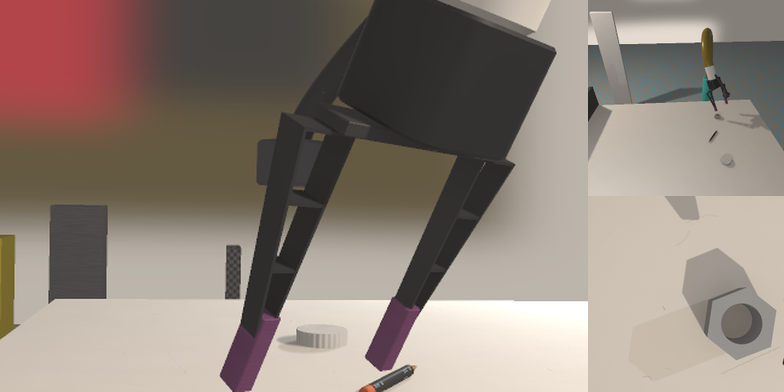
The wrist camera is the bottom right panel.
Input: What's the camera's distance to the nut at (756, 331)? Measure in centimetres.
Output: 13.2
Input: What's the camera's distance to the point at (626, 280)? Measure in centimetres.
Output: 14.1
Input: What's the camera's distance to the point at (620, 252)? Measure in centimetres.
Output: 14.1
Input: What's the camera's distance to the point at (732, 332)? Measure in centimetres.
Output: 14.3
